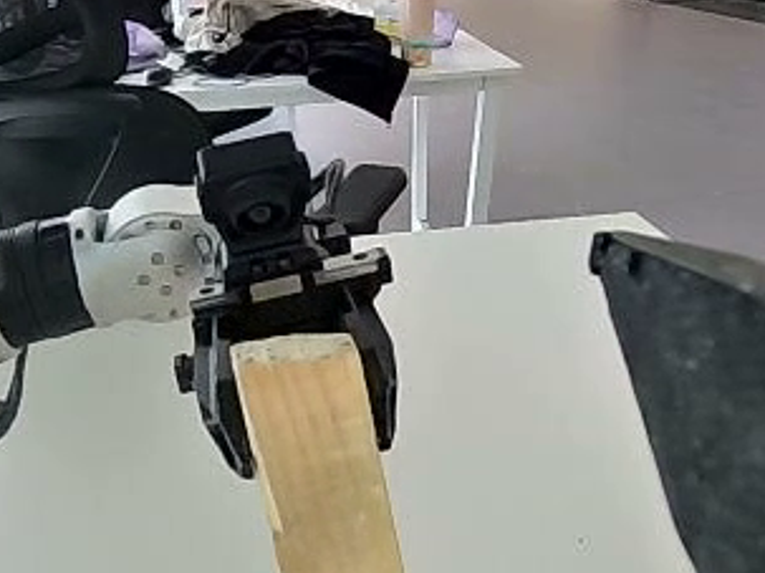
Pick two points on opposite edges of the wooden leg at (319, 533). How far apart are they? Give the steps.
Real span: about 3.7 cm
Edges: (273, 543), (392, 518)
Span in pixels = sqrt((392 - 273)^2 + (543 - 518)^2) = 122 px
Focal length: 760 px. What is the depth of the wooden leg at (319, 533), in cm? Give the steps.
Depth = focal length * real span / span in pixels = 760 * 3.7 / 122 = 23.0 cm
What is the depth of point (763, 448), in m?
0.067
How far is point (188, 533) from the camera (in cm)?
47.5
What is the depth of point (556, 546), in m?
0.445
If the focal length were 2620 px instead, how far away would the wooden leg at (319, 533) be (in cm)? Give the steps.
Depth = focal length * real span / span in pixels = 2620 * 3.7 / 122 = 79.5 cm
